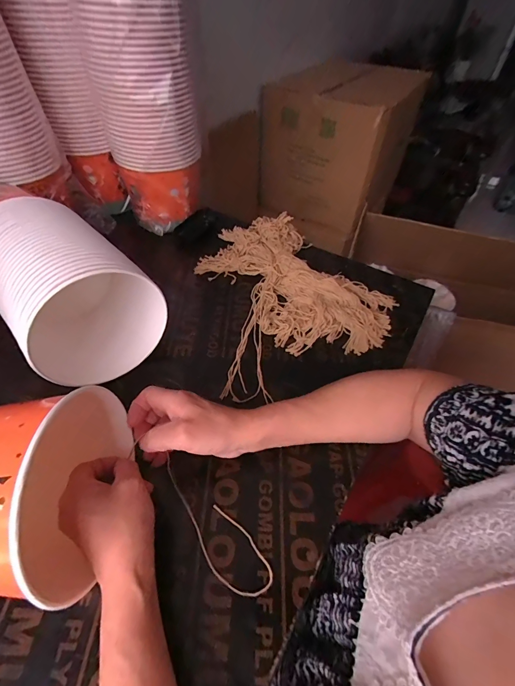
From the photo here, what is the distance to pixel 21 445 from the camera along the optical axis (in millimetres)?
219

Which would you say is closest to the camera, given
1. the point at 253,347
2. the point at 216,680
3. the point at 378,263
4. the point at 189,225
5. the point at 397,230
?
the point at 216,680

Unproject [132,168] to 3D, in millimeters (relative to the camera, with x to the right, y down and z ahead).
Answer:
(-227, -318, 574)

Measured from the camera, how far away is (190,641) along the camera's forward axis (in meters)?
0.270

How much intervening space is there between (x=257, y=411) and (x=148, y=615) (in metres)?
0.181

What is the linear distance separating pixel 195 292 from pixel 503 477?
1.544ft

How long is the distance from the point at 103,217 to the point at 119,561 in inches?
24.79

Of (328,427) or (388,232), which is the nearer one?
(328,427)

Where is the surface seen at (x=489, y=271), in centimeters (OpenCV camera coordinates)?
(81.0, -24.9, 110.2)

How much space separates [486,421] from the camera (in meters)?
0.267

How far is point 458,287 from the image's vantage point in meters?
1.220

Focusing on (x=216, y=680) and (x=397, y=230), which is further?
(x=397, y=230)

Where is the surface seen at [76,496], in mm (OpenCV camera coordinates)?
(-153, 130, 267)

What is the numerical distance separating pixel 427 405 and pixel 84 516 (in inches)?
13.38

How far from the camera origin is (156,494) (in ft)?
1.133

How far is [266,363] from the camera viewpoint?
460 millimetres

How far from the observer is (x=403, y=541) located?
0.826 feet

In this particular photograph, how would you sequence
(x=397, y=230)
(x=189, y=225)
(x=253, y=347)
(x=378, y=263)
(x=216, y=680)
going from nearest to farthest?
1. (x=216, y=680)
2. (x=253, y=347)
3. (x=189, y=225)
4. (x=397, y=230)
5. (x=378, y=263)

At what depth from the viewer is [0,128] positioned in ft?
1.558

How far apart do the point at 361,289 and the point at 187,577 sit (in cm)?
47.3

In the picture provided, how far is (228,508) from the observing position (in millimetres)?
338

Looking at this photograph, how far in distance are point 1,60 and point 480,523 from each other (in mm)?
771

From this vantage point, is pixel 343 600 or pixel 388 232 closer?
pixel 343 600
